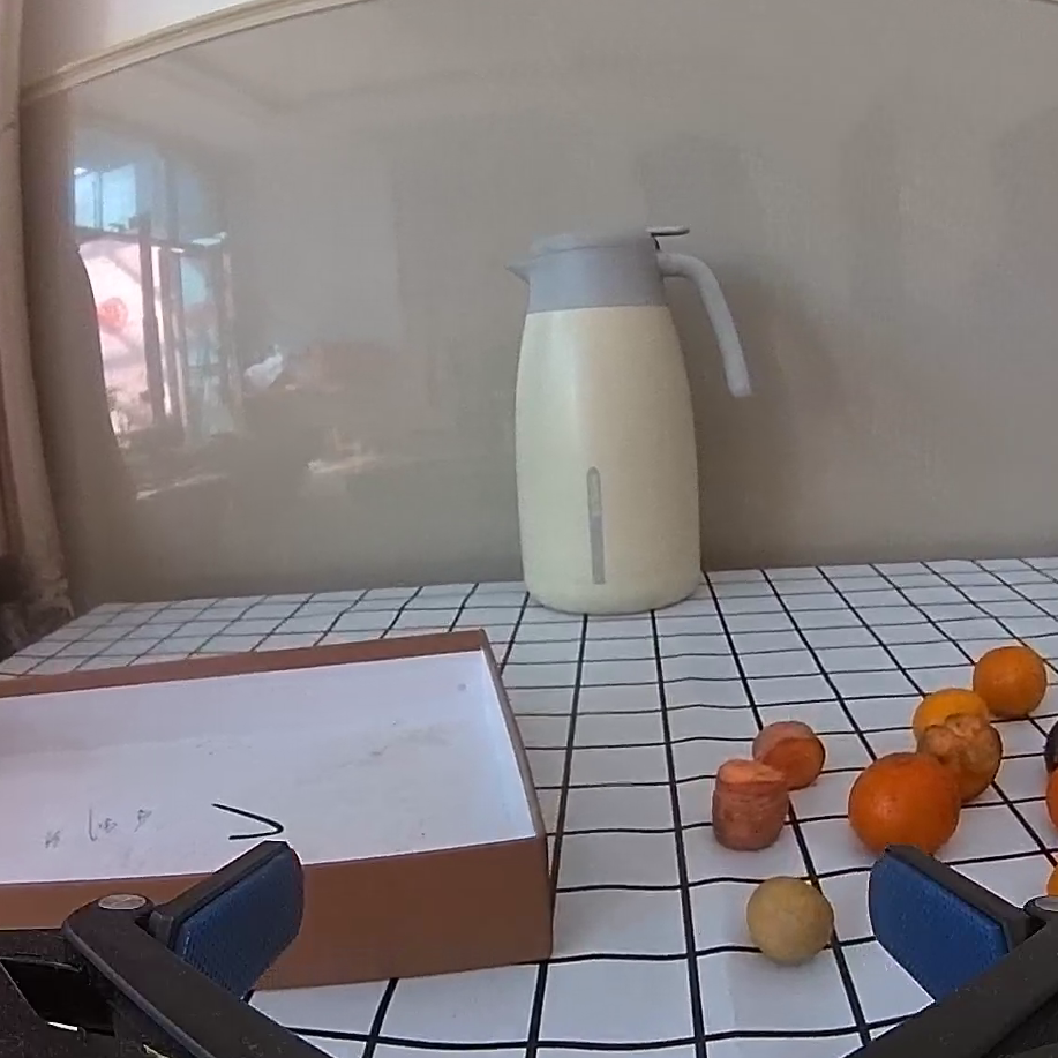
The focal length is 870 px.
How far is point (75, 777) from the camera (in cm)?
38.5
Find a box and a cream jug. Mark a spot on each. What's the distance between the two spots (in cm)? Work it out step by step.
Box: pixel (22, 801), depth ~ 36.2 cm
Cream jug: pixel (605, 451), depth ~ 57.6 cm
Difference across the image ~ 36.3 cm
Depth difference = 57.6 - 36.2 = 21.4 cm
Distance = sqrt(difference across the image**2 + depth difference**2) = sqrt(36.3**2 + 21.4**2) = 42.1 cm
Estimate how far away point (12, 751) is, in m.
0.405
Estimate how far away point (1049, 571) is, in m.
0.652
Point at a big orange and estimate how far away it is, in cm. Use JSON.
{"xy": [907, 801], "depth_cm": 28.9}
